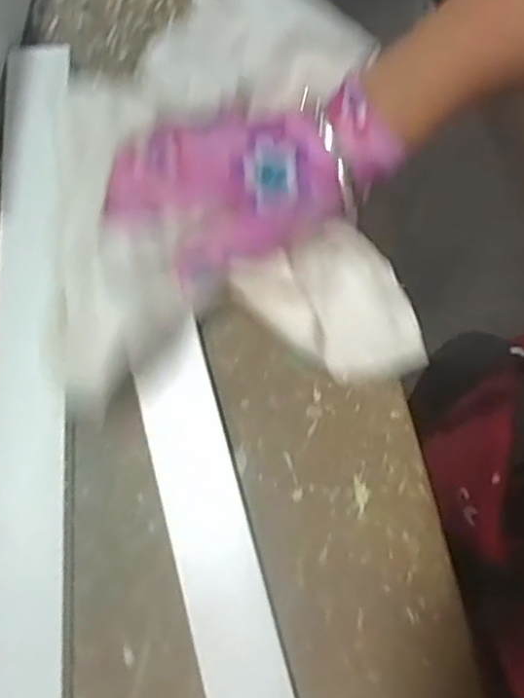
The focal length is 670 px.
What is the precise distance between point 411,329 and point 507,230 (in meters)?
1.155

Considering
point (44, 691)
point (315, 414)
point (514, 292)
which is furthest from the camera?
point (514, 292)

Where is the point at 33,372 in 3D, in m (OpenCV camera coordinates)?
(-0.122, 0.012, 0.361)

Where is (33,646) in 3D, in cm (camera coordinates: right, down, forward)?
(-11.0, 14.4, 33.3)

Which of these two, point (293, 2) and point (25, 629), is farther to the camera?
point (293, 2)

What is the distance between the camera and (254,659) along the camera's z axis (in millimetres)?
329

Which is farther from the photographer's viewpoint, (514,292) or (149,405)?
(514,292)

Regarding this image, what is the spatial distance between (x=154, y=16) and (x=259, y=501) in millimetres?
339

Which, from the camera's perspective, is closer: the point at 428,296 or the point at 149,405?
the point at 149,405

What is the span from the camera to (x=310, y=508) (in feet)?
1.188

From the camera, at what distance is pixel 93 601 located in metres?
0.348

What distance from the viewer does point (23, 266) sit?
1.241 ft

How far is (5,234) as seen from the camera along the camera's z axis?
398mm

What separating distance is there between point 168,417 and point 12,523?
0.094 m

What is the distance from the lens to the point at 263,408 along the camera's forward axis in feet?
1.242

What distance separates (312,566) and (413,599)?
54 millimetres

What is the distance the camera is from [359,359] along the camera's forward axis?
39.4 centimetres

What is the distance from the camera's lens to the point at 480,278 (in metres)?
1.488

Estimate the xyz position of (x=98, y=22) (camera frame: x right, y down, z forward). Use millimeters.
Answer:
(-115, -229, 462)

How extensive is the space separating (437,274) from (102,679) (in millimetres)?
1306

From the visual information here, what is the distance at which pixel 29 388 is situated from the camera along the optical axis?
1.184 feet

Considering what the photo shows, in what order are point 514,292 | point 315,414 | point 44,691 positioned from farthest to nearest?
point 514,292
point 315,414
point 44,691

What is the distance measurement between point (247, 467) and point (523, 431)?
0.145m
